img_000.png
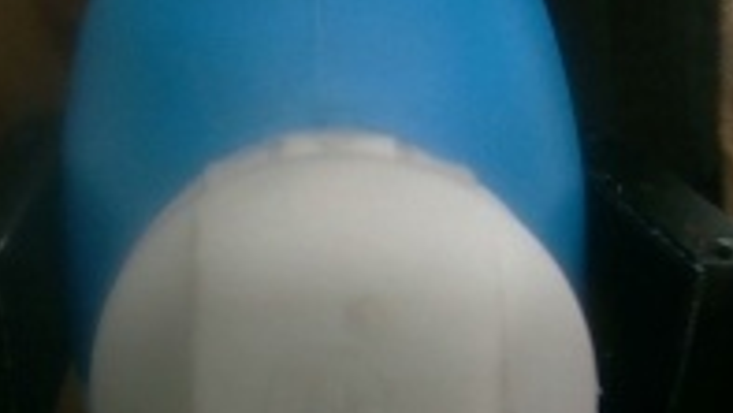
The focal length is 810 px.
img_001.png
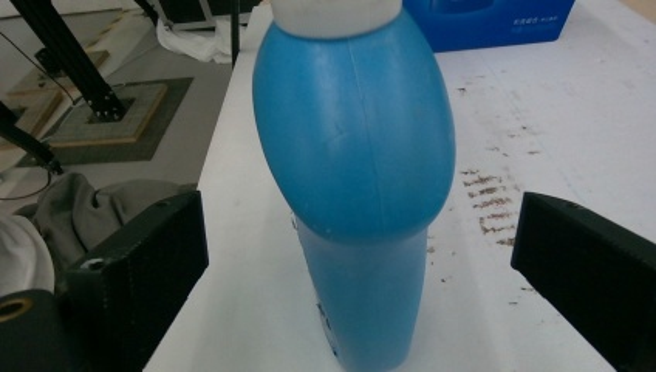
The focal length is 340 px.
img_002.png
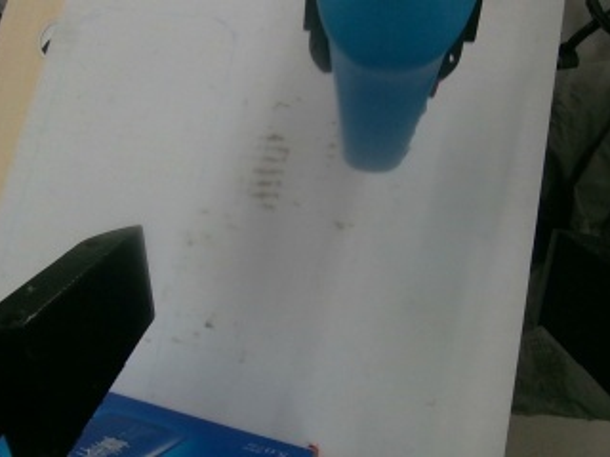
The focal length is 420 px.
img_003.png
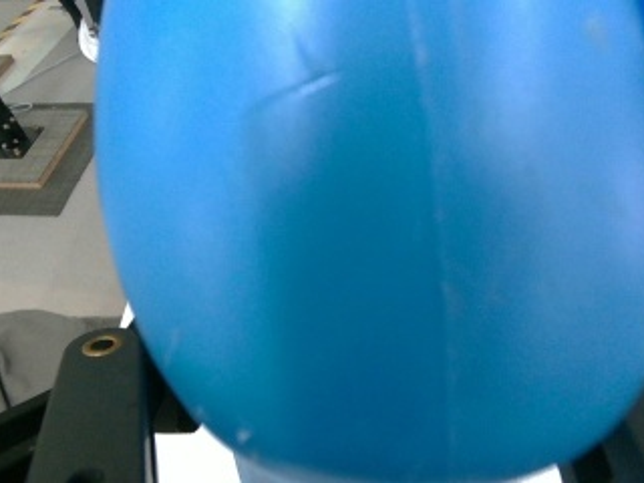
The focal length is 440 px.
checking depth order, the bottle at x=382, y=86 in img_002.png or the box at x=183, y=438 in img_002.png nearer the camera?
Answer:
The bottle
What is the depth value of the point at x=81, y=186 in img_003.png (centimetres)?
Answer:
137.7cm
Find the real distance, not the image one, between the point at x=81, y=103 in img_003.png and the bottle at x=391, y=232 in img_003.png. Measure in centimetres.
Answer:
194.5cm
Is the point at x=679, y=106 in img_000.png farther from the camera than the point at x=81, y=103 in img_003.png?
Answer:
No
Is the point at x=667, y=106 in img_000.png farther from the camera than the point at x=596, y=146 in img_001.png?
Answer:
No
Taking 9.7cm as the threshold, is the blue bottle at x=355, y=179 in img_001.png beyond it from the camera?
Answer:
No
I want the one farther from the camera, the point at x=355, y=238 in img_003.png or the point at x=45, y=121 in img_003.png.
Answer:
The point at x=45, y=121 in img_003.png
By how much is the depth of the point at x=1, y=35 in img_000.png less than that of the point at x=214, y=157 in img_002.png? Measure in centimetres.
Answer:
29.1cm
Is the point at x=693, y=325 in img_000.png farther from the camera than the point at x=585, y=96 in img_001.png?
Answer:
No
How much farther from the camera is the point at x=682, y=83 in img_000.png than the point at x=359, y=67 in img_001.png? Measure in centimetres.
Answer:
2.1cm
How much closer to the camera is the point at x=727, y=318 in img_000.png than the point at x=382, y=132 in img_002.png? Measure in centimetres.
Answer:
12.3cm
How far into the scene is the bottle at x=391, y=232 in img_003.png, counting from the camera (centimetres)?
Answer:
4.9cm
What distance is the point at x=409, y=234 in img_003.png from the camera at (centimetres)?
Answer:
4.9cm
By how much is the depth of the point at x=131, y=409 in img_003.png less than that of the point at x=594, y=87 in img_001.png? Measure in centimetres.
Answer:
26.2cm
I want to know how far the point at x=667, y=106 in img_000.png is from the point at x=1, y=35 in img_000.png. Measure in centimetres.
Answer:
8.4cm
